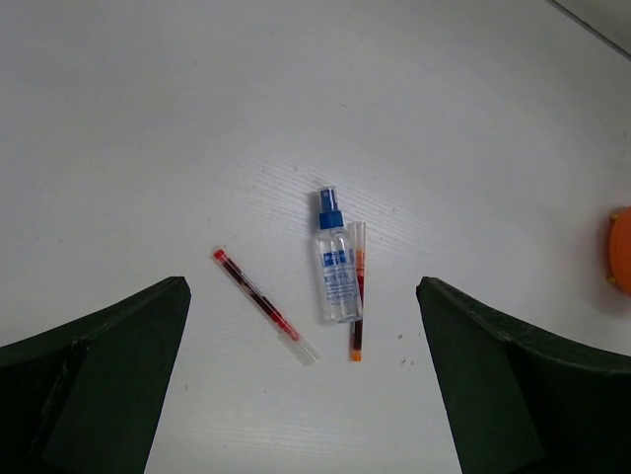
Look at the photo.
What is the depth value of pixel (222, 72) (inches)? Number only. 14.1
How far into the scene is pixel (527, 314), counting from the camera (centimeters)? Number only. 48.1
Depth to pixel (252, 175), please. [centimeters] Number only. 36.5
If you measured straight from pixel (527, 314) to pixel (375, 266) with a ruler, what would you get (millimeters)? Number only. 227
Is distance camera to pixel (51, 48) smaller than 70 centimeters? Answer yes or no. yes
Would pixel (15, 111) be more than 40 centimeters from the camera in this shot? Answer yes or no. no
